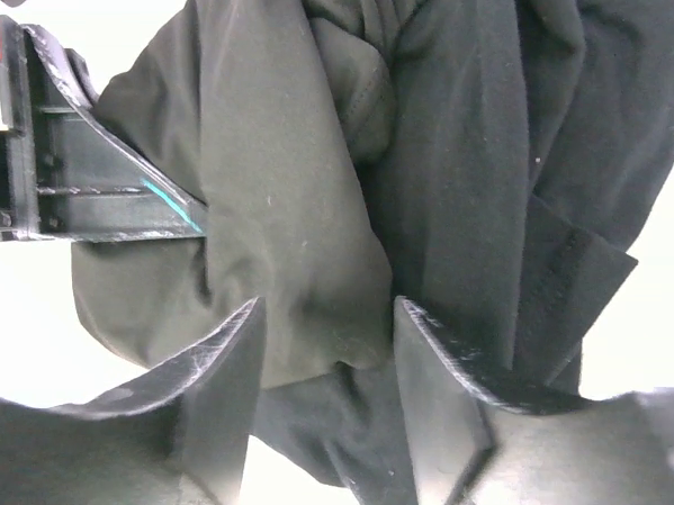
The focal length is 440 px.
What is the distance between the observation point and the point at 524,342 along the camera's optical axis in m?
0.146

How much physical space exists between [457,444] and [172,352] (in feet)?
0.579

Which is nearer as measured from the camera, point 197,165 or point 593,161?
point 593,161

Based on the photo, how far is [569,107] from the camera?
0.483ft

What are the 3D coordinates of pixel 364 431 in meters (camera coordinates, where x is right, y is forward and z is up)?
(0.011, 0.177, -0.072)

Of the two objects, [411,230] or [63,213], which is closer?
[411,230]

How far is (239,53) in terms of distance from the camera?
0.150m

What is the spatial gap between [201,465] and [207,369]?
0.061ft

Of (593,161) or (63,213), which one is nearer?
(593,161)

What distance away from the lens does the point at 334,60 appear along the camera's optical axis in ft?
0.472

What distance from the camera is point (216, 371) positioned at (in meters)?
0.087

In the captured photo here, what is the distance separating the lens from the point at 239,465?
0.103 metres

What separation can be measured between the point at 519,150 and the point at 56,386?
1.964ft

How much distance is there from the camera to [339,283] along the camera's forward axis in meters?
0.150

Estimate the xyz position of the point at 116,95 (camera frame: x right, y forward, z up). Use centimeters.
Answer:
(-10.7, 21.0, 7.6)

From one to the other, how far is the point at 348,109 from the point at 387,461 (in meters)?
0.136

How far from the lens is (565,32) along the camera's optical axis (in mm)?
129
